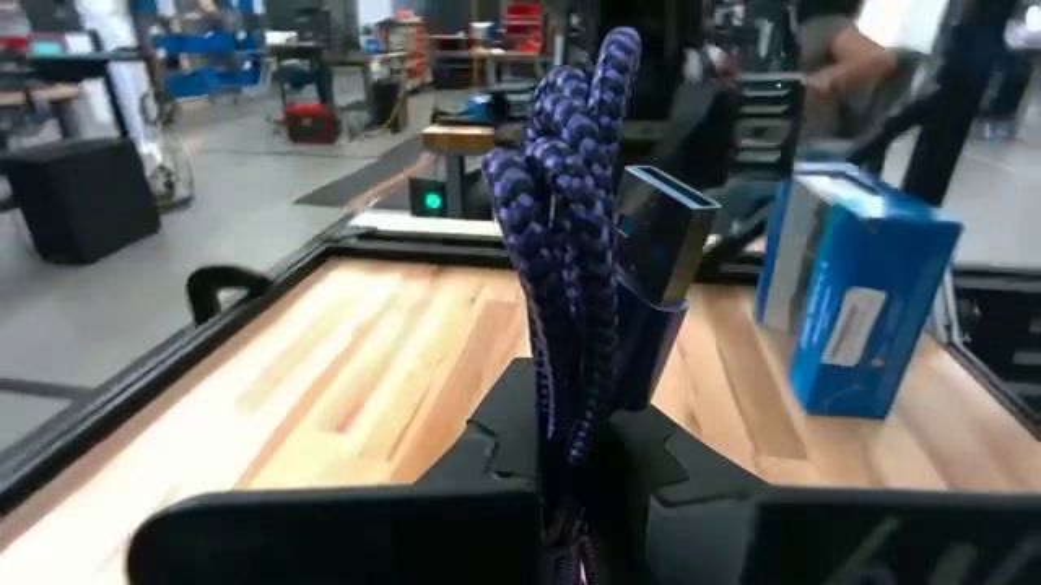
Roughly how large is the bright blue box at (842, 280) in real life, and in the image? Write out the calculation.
Physical size ≈ 18.8 cm
Endpoints: (797, 395), (881, 182)
Size in the image = √((881 − 797)² + (395 − 182)²) = 229 px
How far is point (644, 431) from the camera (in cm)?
7.5
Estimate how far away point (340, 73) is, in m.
5.200
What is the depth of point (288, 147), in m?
4.972
